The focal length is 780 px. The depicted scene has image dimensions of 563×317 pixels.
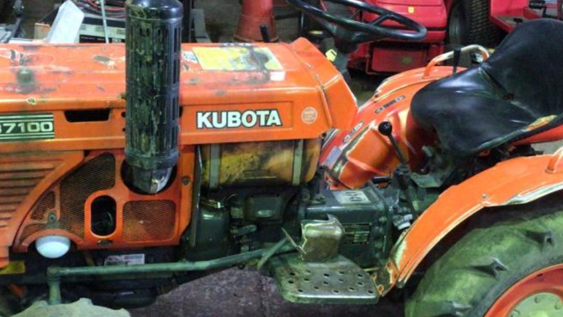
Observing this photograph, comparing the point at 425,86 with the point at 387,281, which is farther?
the point at 425,86

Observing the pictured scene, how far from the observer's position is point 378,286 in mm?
2274

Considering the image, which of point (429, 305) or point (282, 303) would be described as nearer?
point (429, 305)

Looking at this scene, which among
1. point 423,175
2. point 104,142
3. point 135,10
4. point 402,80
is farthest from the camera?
point 402,80

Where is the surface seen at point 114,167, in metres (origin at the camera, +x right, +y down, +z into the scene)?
(-0.45, 0.02, 2.12)

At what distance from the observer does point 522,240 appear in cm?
219

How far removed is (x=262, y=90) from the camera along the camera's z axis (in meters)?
2.13

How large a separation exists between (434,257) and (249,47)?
86 centimetres

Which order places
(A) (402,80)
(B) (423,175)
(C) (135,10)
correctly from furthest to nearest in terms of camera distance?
1. (A) (402,80)
2. (B) (423,175)
3. (C) (135,10)

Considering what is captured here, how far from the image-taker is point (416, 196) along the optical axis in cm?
254

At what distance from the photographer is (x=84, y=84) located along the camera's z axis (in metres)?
2.08

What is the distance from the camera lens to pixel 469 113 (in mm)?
2687

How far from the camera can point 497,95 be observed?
2937 mm

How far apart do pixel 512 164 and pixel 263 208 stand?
768 mm

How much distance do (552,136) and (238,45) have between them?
3.47 feet

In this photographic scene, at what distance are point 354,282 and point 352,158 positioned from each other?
725 mm

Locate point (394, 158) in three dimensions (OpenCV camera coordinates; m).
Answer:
(0.42, 0.00, 2.91)

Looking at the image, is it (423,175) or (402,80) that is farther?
(402,80)

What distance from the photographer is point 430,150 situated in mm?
2788

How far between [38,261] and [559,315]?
1.58 metres

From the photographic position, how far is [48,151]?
80.4 inches

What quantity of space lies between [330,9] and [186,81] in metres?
3.49

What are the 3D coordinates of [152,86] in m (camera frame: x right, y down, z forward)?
(-0.29, -0.16, 1.78)
